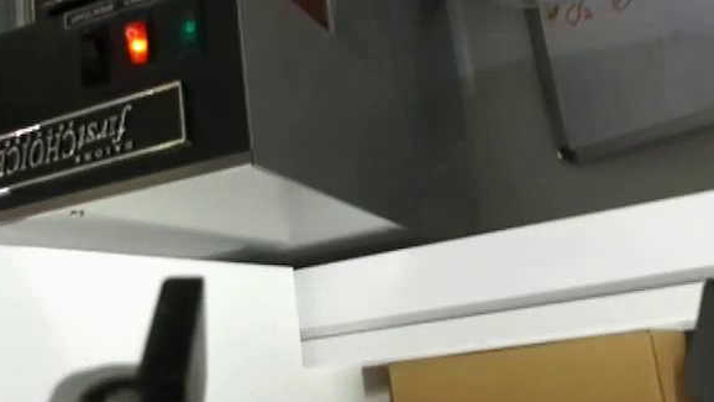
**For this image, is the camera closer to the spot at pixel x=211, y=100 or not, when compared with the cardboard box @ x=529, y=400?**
yep

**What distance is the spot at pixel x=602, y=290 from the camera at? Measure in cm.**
Estimated at 55 cm.

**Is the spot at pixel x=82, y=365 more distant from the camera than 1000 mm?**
nope

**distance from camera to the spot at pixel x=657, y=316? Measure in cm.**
The camera is 54 cm from the spot at pixel x=657, y=316.

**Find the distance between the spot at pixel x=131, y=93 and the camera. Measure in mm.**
Approximately 443 mm.

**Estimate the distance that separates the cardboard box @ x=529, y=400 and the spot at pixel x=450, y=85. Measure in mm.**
Looks like 374 mm.

